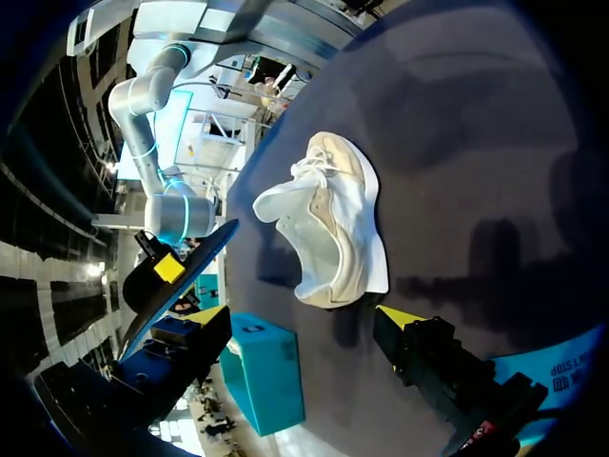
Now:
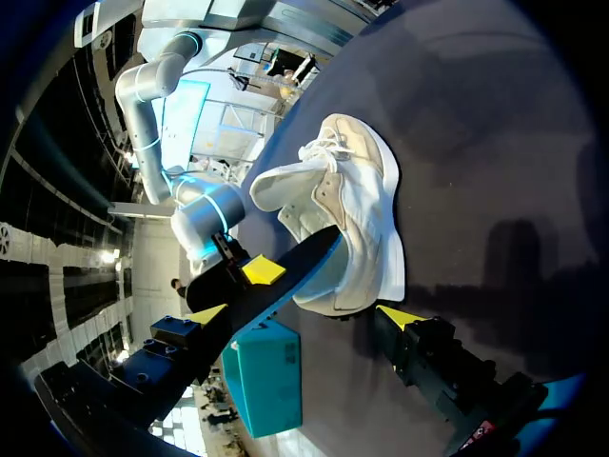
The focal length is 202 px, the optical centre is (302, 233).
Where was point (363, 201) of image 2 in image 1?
[349, 211]
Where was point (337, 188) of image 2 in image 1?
[327, 202]
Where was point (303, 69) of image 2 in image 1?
[283, 76]
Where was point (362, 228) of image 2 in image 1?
[349, 234]
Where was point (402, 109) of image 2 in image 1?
[382, 127]
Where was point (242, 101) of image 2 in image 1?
[223, 109]
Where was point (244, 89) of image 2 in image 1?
[225, 96]
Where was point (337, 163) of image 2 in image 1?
[326, 179]
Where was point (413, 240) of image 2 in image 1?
[393, 240]
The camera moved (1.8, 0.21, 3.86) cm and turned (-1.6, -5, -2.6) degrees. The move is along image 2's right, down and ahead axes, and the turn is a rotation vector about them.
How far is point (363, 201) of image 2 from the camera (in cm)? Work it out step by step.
Same point in image 1: (349, 211)
Lens distortion: small
Without the rotation = (349, 211) rotated by (1.6, 5, 2.6) degrees = (369, 207)
Shift in x = 369 - 363 = 6 px, too small to triangulate
Depth by eye ≈ 19.8 cm
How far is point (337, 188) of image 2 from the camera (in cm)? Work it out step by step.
Same point in image 1: (327, 202)
Lens distortion: small
Without the rotation = (327, 202) rotated by (1.6, 5, 2.6) degrees = (347, 197)
Shift in x = 347 - 337 = 10 px
Pixels from centre = 347 - 302 = 45 px
Depth = (focal length × move right - pixels from centre × move ahead) / shift = (202 × 1.8 - 45 × 3.86) / 10 = (363.6 - 173.7) / 10 = 189.9 / 10 = 19.0 cm
